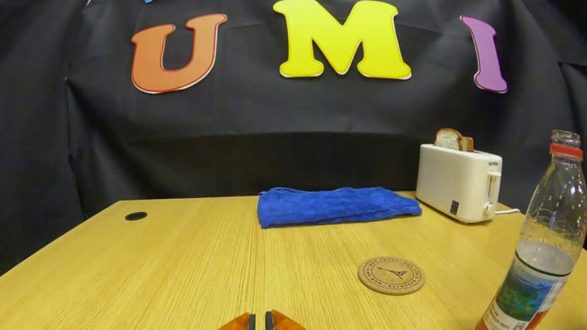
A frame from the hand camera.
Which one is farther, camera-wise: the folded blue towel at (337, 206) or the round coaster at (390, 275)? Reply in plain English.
Of the folded blue towel at (337, 206) and the round coaster at (390, 275), the more distant from the viewpoint is the folded blue towel.

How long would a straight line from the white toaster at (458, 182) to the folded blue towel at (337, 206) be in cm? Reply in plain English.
The straight-line distance between the white toaster at (458, 182) and the folded blue towel at (337, 206) is 26.4 cm.

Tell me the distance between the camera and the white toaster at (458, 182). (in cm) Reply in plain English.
As far as I can tell, the white toaster at (458, 182) is 45.0 cm from the camera.

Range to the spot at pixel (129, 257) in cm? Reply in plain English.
The image puts the spot at pixel (129, 257) at a depth of 30.4 cm.

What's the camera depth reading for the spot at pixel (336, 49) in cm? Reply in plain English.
The estimated depth of the spot at pixel (336, 49) from the camera is 60.8 cm.

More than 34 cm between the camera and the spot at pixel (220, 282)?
No

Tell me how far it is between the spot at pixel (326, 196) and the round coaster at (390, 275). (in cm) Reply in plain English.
A straight line from the spot at pixel (326, 196) to the round coaster at (390, 275) would be 29.9 cm long.

